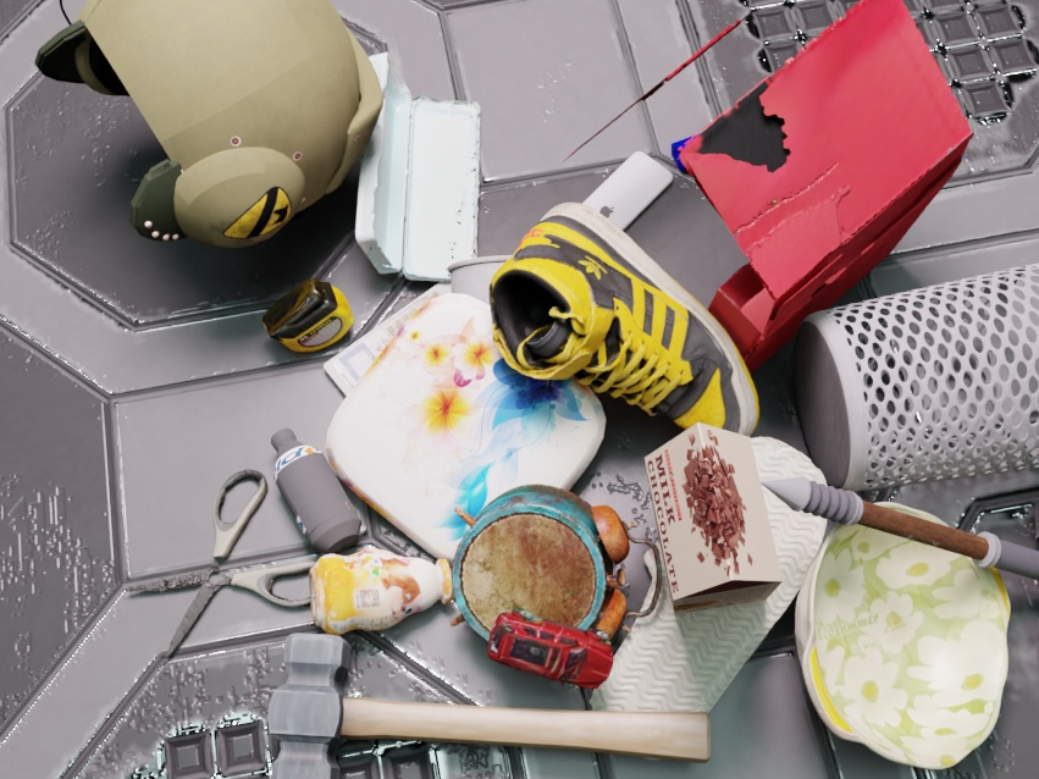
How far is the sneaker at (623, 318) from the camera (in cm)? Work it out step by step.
Edges: (528, 231), (749, 435)
True size across the view ≈ 22.9 cm
Size in the image = √((749 − 528)² + (435 − 231)²) = 301 px
Focal length ≈ 1120 px
Depth = focal length × true size ÷ size in the image = 1120 × 22.9 ÷ 301 = 85.2 cm
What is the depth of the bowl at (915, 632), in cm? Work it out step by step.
Edges: (905, 538), (905, 765)
True size across the view ≈ 16.7 cm
Size in the image = 765 − 538 = 227 px
Depth = focal length × true size ÷ size in the image = 1120 × 16.7 ÷ 227 = 82.4 cm
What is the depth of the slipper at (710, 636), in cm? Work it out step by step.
Edges: (801, 451), (634, 712)
True size across the view ≈ 23.9 cm
Size in the image = √((801 − 634)² + (712 − 451)²) = 310 px
Depth = focal length × true size ÷ size in the image = 1120 × 23.9 ÷ 310 = 86.3 cm
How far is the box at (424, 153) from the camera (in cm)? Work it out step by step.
Edges: (391, 58), (377, 271)
True size across the view ≈ 19.1 cm
Size in the image = √((391 − 377)² + (271 − 58)²) = 213 px
Depth = focal length × true size ÷ size in the image = 1120 × 19.1 ÷ 213 = 100.4 cm
